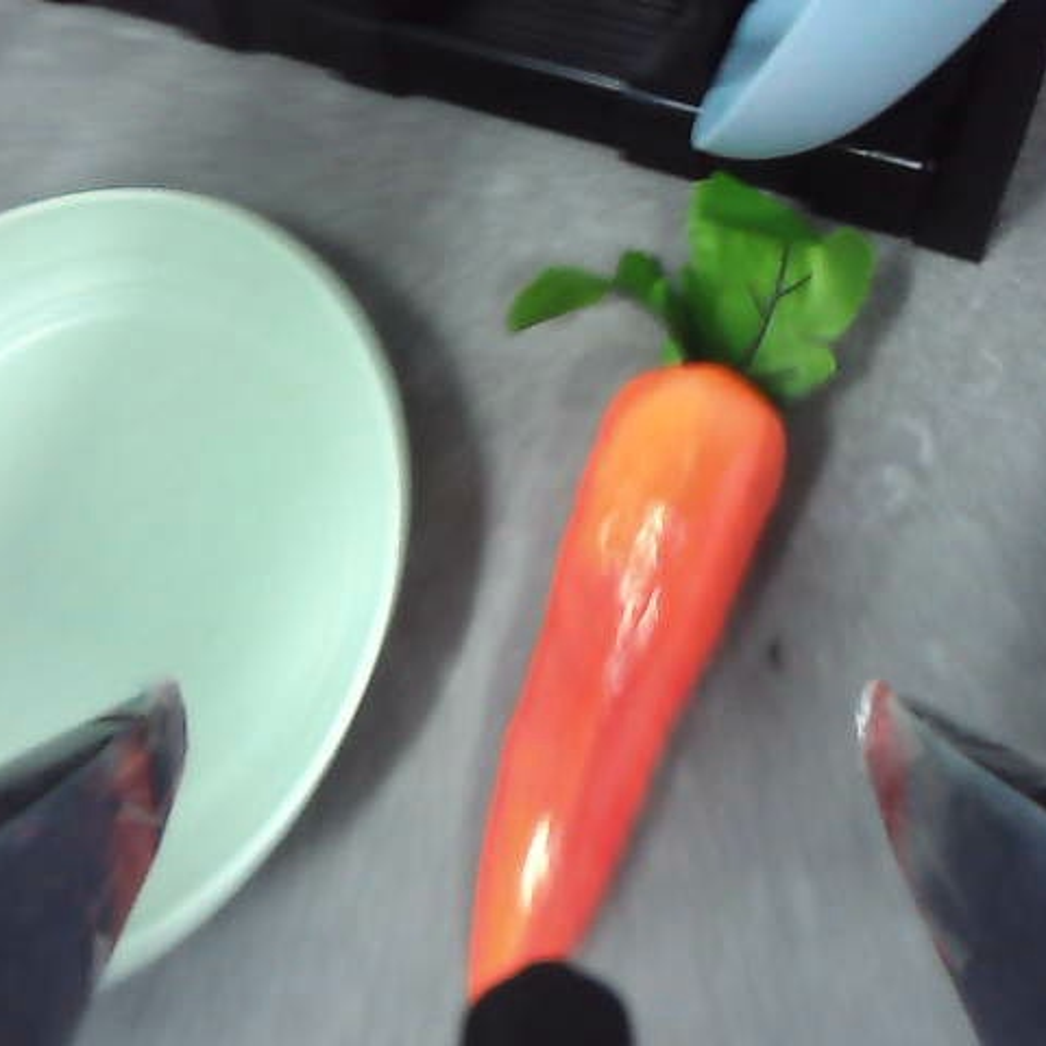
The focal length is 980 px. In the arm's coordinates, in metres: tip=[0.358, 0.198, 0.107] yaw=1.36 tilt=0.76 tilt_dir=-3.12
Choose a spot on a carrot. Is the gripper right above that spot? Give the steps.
Carrot: pixel (635, 654)
Spot straight below the gripper: (600, 770)
Offset right in the picture ≈ 0.009 m
Offset up in the picture ≈ 0.022 m
Picture right, in the arm's axes = (cos(yaw), sin(yaw)) = (cos(1.36), sin(1.36)) = (0.209, 0.978)
Picture up, in the arm's axes = (-sin(yaw), cos(yaw)) = (-0.978, 0.209)
Move = offset right * picture right + offset up * picture up = 0.009 * (0.209, 0.978) + 0.022 * (-0.978, 0.209) = (-0.020, 0.013) m
Goal = tip + move = (0.358, 0.198) + (-0.020, 0.013) = (0.338, 0.211) m
Distance to move = sqrt((-0.020)^2 + 0.013^2) = 0.024 m
Lined up (within 0.02 m)? 0.024 >= 0.02, so no
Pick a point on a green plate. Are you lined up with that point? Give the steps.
Green plate: pixel (79, 545)
Spot straight below the gripper: (600, 770)
Offset right in the picture ≈ -0.142 m
Offset up in the picture ≈ 0.064 m
Picture right, in the arm's axes = (cos(yaw), sin(yaw)) = (cos(1.36), sin(1.36)) = (0.209, 0.978)
Picture up, in the arm's axes = (-sin(yaw), cos(yaw)) = (-0.978, 0.209)
Move = offset right * picture right + offset up * picture up = -0.142 * (0.209, 0.978) + 0.064 * (-0.978, 0.209) = (-0.092, -0.125) m
Goal = tip + move = (0.358, 0.198) + (-0.092, -0.125) = (0.266, 0.073) m
Distance to move = sqrt((-0.092)^2 + (-0.125)^2) = 0.155 m
Lined up (within 0.02 m)? 0.155 >= 0.02, so no
